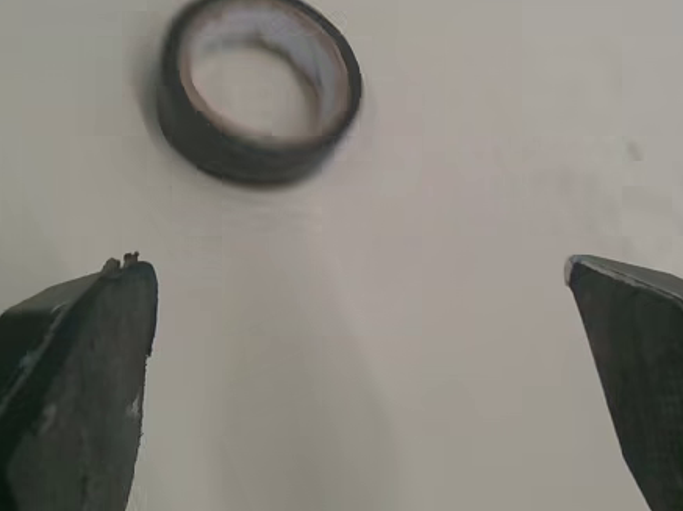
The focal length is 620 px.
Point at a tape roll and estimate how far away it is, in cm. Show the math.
Position in the image: (230, 16)
Endpoints: (162, 70), (359, 102)
Size in pixels = sqrt((359 - 162)**2 + (102 - 70)**2) = 200 px
Actual size ~ 5.0 cm
Distance from the camera = focal length * actual size / size in pixels = 620 * 5.0 / 200 = 15.5 cm
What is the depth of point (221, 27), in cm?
16.0
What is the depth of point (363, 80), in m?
0.18
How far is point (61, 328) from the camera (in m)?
0.07
